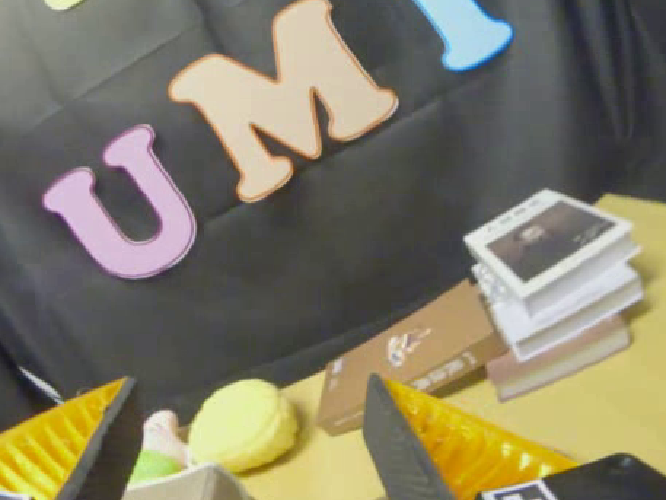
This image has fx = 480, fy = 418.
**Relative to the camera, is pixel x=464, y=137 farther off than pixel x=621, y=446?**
yep

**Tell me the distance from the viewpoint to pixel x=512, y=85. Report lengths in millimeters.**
roughly 848 millimetres

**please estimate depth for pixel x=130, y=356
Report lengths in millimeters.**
roughly 1000 millimetres

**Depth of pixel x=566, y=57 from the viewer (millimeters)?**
roughly 796 millimetres

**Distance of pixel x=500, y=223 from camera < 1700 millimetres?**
yep

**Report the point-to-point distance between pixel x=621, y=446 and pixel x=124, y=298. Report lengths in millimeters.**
roughly 950 millimetres

